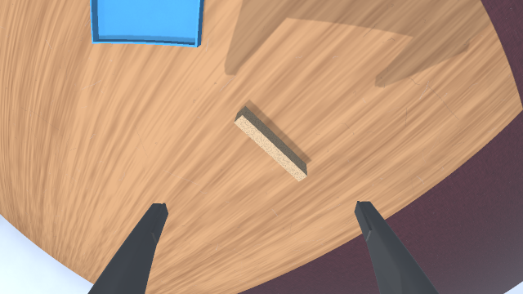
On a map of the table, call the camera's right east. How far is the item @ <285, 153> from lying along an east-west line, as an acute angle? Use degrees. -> 46
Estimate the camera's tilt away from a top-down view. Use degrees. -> 34
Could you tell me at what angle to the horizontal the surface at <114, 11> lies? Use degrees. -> 0
